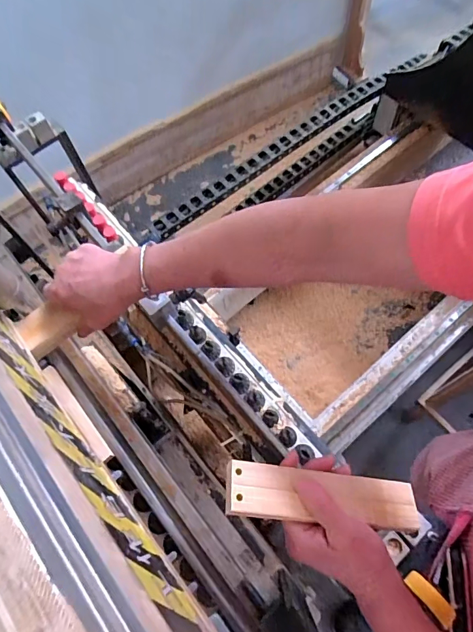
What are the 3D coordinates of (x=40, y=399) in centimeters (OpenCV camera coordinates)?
(-17.6, 7.5, 37.6)

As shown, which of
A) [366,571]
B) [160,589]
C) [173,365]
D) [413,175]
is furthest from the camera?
[413,175]

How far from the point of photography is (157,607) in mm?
280

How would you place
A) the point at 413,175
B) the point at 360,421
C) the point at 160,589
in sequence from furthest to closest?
the point at 413,175 → the point at 360,421 → the point at 160,589

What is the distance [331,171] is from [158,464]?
1382 millimetres

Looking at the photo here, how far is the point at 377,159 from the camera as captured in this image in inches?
54.50

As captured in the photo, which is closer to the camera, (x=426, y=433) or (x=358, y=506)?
(x=358, y=506)

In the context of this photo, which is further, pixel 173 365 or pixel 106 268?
pixel 173 365

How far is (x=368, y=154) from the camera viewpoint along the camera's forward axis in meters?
1.359

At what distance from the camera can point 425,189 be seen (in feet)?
0.923

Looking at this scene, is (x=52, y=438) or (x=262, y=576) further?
(x=262, y=576)

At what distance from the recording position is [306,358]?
1.388 meters

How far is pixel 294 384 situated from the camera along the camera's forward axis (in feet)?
4.440

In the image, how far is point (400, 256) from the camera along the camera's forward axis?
0.978ft

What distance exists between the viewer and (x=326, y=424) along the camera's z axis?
41.96 inches

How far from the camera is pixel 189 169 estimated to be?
168.2 cm

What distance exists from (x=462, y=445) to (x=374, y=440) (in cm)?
70.2

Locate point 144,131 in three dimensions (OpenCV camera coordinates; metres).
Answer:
(-0.319, -0.637, 1.449)

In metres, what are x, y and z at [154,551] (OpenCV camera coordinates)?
(-0.068, 0.196, 0.349)

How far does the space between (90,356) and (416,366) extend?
828 millimetres

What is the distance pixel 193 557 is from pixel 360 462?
999 millimetres

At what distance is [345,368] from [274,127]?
1067 mm

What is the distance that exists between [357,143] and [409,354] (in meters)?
0.927
